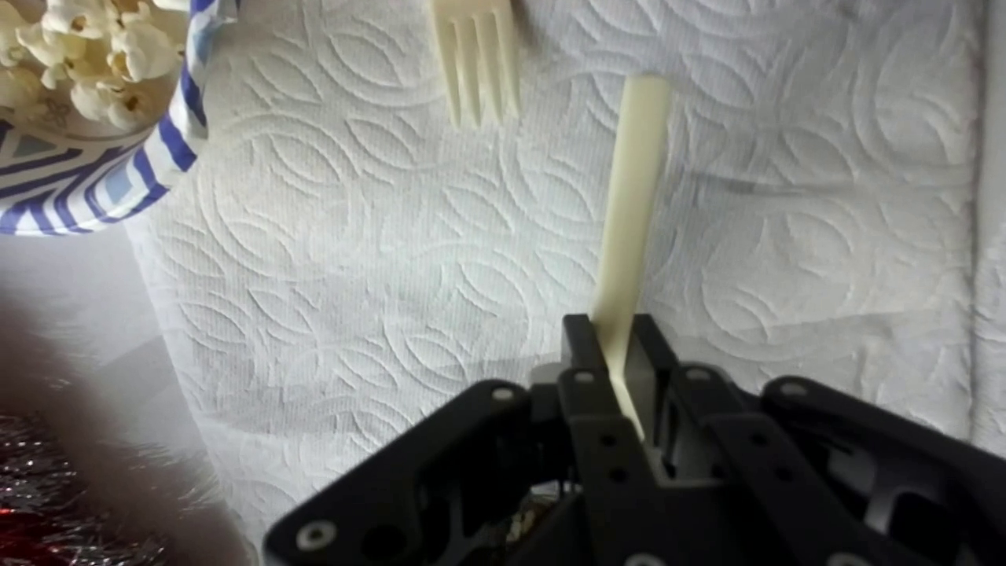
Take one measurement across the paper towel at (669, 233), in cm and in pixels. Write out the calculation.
True span ≈ 27.8 cm
Opposite edges: (146, 282), (973, 206)
Span in the image = √((973 − 146)² + (282 − 206)²) = 830 px
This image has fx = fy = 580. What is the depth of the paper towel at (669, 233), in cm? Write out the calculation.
Distance = focal length × true span ÷ span in the image = 580 × 27.8 ÷ 830 = 19.4 cm
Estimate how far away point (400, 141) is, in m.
0.188
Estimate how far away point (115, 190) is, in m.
0.164
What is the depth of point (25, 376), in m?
0.235
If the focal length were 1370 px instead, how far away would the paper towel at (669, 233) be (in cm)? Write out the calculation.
Distance = focal length × true span ÷ span in the image = 1370 × 27.8 ÷ 830 = 45.9 cm
